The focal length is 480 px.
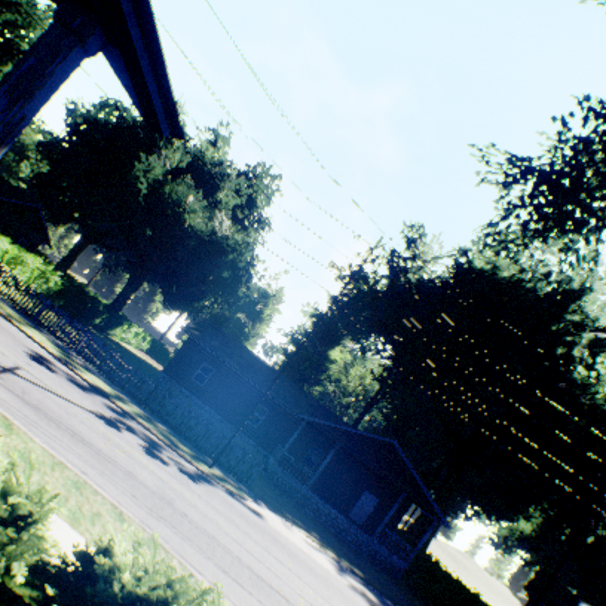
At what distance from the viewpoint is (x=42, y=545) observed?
4.19m

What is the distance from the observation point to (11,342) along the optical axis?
14.4 m

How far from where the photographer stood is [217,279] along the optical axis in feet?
144

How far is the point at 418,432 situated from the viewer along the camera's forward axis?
207 feet

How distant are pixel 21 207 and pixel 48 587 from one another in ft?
137

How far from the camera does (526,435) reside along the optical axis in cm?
5096

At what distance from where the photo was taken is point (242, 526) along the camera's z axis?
45.5 ft

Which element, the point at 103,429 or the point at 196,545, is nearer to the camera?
the point at 196,545

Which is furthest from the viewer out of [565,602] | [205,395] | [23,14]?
[23,14]

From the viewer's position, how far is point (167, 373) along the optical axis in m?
34.0

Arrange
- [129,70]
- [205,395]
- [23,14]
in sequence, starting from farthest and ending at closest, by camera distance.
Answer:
[23,14], [205,395], [129,70]

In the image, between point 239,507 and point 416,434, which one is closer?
point 239,507

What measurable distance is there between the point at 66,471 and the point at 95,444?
313 cm

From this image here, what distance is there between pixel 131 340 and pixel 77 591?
165 feet

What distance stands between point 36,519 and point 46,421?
642 cm

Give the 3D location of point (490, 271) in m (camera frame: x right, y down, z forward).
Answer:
(18.83, -2.90, 51.68)

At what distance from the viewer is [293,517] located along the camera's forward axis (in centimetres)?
2242

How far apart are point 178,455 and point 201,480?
1.70m

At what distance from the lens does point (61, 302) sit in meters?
31.8

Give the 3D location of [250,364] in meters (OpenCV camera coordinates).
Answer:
(-4.24, 4.96, 36.53)

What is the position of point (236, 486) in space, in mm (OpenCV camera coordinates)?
(-2756, 7605, 18770)

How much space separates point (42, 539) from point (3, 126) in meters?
3.97

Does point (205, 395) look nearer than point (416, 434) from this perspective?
Yes
